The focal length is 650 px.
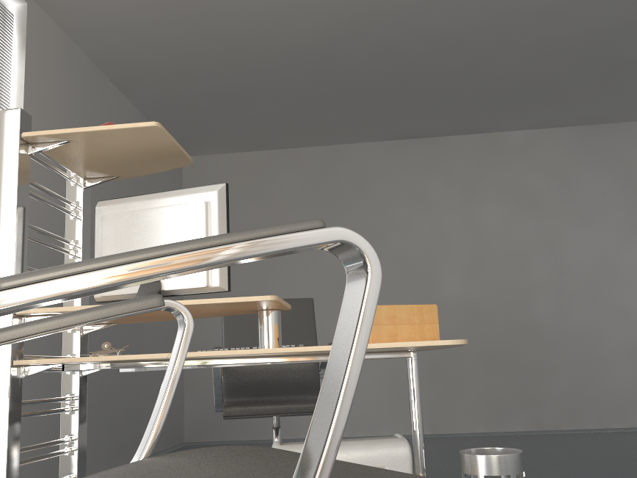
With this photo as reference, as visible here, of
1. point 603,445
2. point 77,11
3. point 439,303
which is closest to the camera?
point 77,11

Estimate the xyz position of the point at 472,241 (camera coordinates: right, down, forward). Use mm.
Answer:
(1532, 23, 6510)

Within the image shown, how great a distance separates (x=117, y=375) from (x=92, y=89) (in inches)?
84.1

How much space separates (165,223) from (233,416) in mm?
939

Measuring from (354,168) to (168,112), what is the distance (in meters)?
2.00

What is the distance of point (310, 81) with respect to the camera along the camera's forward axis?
535 centimetres

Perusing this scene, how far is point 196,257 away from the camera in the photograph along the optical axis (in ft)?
1.65

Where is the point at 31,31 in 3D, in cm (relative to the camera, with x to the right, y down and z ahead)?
(-175, -126, 398)

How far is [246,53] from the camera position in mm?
4829

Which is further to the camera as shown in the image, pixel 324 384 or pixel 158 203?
pixel 158 203

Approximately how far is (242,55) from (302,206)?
2.19m

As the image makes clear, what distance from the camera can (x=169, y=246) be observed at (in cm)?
50

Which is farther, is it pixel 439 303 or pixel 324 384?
pixel 439 303

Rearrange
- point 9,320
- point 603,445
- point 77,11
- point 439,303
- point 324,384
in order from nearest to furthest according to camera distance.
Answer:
1. point 324,384
2. point 9,320
3. point 77,11
4. point 603,445
5. point 439,303

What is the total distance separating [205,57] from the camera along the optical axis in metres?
4.86

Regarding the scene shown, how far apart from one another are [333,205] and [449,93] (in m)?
1.69

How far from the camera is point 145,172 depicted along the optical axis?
8.41ft

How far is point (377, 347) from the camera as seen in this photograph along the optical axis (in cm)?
189

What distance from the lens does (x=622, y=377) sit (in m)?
6.12

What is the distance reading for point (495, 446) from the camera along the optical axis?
532 cm

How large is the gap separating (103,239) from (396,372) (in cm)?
451

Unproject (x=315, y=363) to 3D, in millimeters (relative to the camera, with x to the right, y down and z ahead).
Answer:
(-13, 628, 3262)

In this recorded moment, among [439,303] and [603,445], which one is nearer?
[603,445]
